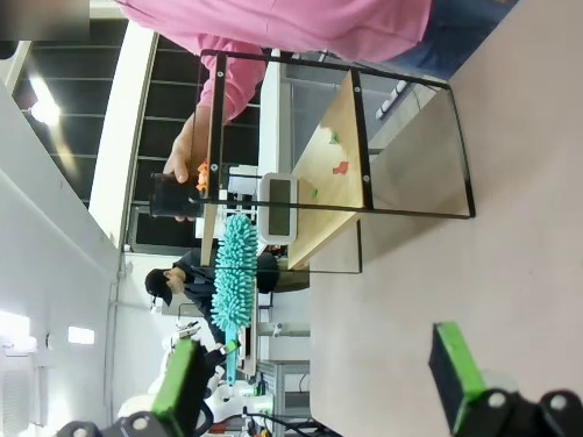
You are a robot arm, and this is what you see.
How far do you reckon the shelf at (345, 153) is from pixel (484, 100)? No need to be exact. 0.2 meters
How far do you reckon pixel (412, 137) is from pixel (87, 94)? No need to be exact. 5.1 meters
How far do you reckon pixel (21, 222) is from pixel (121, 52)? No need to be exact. 3.0 meters
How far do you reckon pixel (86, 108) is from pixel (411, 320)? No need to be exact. 5.2 meters
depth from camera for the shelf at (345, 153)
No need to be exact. 0.6 meters
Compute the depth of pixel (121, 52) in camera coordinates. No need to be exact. 5.0 meters
